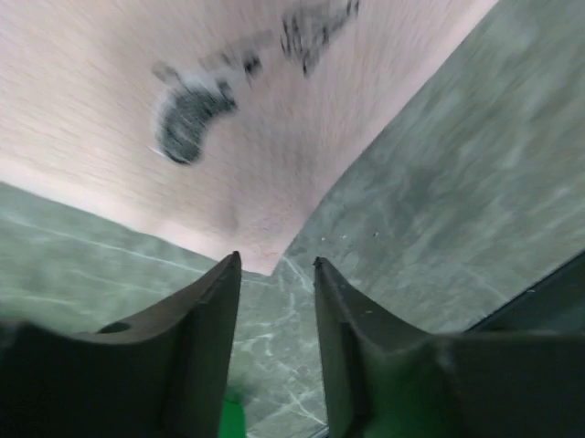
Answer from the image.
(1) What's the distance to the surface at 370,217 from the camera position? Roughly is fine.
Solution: 171 millimetres
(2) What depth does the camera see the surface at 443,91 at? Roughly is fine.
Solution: 136 millimetres
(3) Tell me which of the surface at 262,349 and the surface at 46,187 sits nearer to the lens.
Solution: the surface at 46,187
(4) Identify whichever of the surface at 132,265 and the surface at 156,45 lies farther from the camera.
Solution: the surface at 132,265
